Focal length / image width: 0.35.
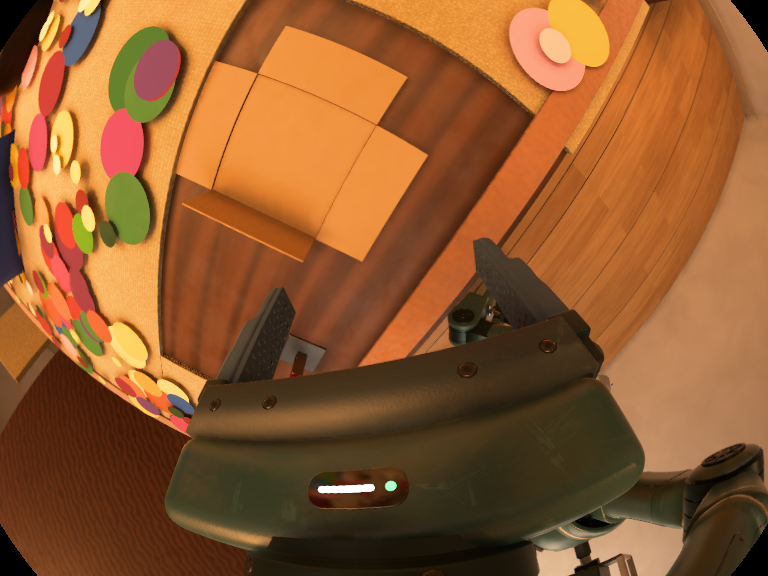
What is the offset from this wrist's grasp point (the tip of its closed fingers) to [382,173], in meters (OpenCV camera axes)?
(0.002, -0.111, 0.107)

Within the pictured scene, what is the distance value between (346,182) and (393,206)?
5.6 cm

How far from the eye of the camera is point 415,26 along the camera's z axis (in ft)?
0.565

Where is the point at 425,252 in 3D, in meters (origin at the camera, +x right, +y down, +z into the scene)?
(0.048, -0.041, 0.313)

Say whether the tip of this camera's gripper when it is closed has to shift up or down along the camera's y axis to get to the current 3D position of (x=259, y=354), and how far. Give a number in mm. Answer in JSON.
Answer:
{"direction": "down", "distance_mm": 35}

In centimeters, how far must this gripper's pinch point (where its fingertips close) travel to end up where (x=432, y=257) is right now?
17.7

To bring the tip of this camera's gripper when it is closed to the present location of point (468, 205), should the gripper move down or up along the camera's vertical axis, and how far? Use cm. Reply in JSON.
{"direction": "up", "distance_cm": 8.7}

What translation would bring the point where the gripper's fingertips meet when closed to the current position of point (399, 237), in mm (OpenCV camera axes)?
(21, -51, 150)

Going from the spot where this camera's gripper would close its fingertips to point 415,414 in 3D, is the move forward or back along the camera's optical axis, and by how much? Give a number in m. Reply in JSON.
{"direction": "back", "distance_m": 0.101}

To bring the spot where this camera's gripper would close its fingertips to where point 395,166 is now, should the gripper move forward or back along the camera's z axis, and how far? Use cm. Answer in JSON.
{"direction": "forward", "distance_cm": 10.3}

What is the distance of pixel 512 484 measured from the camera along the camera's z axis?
0.033 meters

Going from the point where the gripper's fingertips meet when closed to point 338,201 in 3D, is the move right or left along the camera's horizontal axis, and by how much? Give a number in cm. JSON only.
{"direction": "left", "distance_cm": 4.5}

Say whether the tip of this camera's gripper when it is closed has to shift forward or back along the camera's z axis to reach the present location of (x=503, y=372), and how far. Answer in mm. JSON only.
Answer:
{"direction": "back", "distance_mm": 99}

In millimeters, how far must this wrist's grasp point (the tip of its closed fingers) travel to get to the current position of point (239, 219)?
176

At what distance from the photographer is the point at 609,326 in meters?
1.488

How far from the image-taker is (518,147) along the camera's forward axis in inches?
9.14

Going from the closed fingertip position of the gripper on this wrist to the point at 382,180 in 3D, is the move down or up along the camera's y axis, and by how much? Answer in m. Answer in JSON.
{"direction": "up", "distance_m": 0.104}

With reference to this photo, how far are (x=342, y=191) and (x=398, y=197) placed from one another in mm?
59

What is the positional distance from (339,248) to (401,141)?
13.5 centimetres

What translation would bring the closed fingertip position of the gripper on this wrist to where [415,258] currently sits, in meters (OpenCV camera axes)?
(0.040, -0.029, 0.164)
